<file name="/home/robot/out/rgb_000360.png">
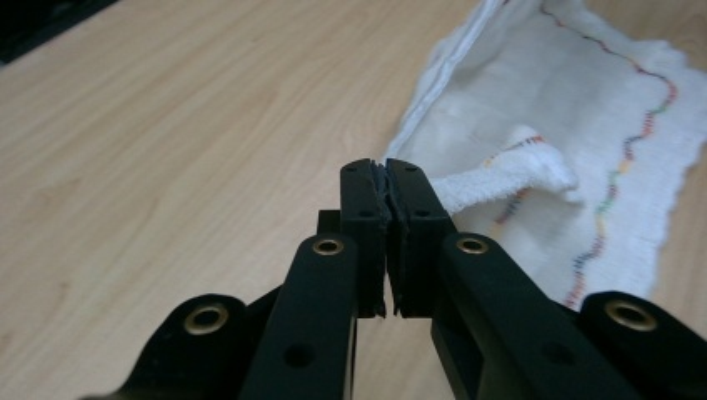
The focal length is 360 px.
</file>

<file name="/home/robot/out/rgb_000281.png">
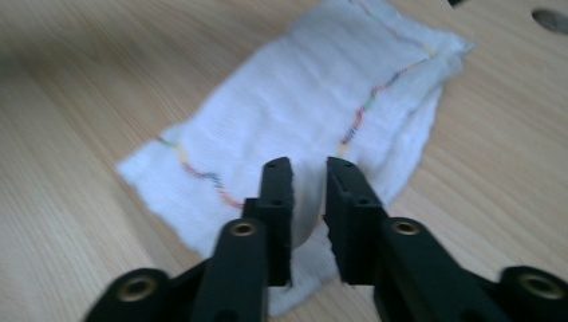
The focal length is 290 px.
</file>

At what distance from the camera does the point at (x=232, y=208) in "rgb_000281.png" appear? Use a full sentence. The depth at the point at (x=232, y=208) in "rgb_000281.png" is 15.7 cm.
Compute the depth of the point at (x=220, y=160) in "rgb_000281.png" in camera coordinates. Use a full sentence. The distance from the camera to the point at (x=220, y=160) in "rgb_000281.png" is 17.3 cm.
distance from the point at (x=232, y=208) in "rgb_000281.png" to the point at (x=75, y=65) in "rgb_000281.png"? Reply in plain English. Straight-line distance, the point at (x=232, y=208) in "rgb_000281.png" to the point at (x=75, y=65) in "rgb_000281.png": 16.9 cm.
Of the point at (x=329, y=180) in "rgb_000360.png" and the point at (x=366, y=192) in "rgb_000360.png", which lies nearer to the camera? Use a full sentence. Weighing the point at (x=329, y=180) in "rgb_000360.png" against the point at (x=366, y=192) in "rgb_000360.png" for camera distance, the nearer is the point at (x=366, y=192) in "rgb_000360.png".
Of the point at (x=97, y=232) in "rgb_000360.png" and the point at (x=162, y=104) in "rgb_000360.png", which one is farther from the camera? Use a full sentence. Ranking the point at (x=162, y=104) in "rgb_000360.png" and the point at (x=97, y=232) in "rgb_000360.png" by depth, the farther comes out as the point at (x=162, y=104) in "rgb_000360.png".
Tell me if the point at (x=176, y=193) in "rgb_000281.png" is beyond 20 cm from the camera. No
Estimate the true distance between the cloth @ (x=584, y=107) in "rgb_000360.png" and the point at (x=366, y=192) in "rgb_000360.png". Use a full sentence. Between the cloth @ (x=584, y=107) in "rgb_000360.png" and the point at (x=366, y=192) in "rgb_000360.png", the distance is 21.3 cm.
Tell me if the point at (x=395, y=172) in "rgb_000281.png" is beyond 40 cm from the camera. No
